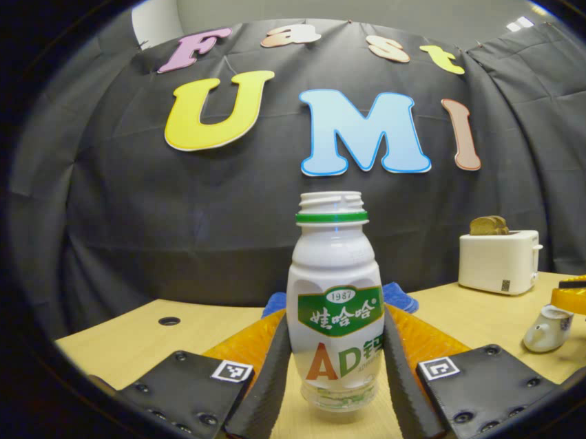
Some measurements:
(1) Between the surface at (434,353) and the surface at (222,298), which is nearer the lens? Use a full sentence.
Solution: Comparing the surface at (222,298) with the surface at (434,353), the nearer to the camera is the surface at (434,353).
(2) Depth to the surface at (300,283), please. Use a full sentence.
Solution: The distance between the lens and the surface at (300,283) is 10.2 centimeters.
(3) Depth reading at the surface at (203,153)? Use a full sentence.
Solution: Looking through the camera, the surface at (203,153) is about 57.0 centimeters away.
